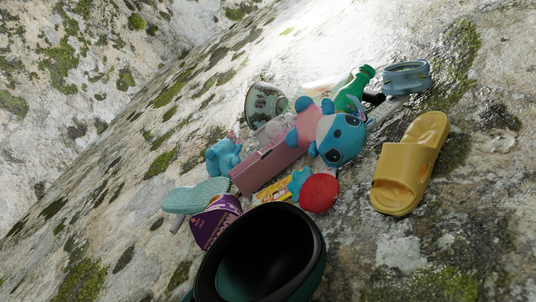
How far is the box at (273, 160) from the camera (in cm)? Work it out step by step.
Endpoints: (242, 195), (307, 146)
Physical size ≈ 21.7 cm
Size in pixels = √((307 - 242)² + (195 - 146)²) = 81 px
Focal length ≈ 380 px
Depth = focal length · physical size / size in pixels = 380 · 21.7 / 81 = 101.8 cm
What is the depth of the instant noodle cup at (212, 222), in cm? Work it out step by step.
Endpoints: (236, 196), (194, 240)
Physical size ≈ 14.1 cm
Size in pixels = √((236 - 194)² + (240 - 196)²) = 61 px
Depth = focal length · physical size / size in pixels = 380 · 14.1 / 61 = 87.8 cm
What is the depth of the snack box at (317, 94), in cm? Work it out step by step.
Endpoints: (292, 98), (353, 78)
Physical size ≈ 18.8 cm
Size in pixels = √((353 - 292)² + (98 - 78)²) = 64 px
Depth = focal length · physical size / size in pixels = 380 · 18.8 / 64 = 111.6 cm
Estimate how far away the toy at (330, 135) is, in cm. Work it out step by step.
Endpoints: (286, 135), (366, 135)
Physical size ≈ 18.8 cm
Size in pixels = 366 - 286 = 80 px
Depth = focal length · physical size / size in pixels = 380 · 18.8 / 80 = 89.3 cm
